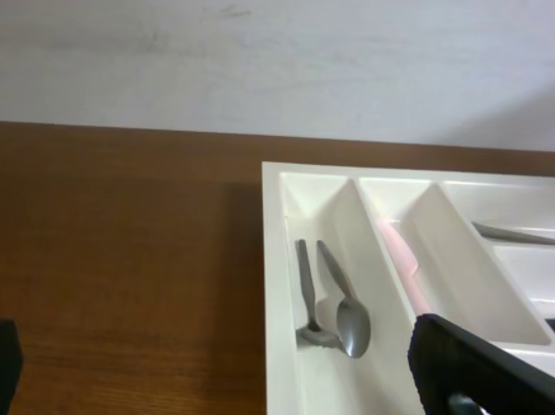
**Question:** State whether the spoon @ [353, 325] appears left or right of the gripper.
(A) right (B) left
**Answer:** (A) right

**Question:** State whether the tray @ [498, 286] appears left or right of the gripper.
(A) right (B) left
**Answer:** (A) right

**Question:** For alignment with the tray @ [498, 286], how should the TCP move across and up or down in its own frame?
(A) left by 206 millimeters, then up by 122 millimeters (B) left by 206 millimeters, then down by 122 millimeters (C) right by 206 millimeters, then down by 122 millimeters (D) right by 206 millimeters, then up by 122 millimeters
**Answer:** (C) right by 206 millimeters, then down by 122 millimeters

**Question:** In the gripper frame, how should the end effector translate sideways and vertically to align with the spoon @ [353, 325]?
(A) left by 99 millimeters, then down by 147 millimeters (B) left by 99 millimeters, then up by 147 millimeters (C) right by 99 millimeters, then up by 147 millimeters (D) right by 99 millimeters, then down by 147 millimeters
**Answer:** (D) right by 99 millimeters, then down by 147 millimeters

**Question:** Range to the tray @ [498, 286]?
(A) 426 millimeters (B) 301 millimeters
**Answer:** (B) 301 millimeters

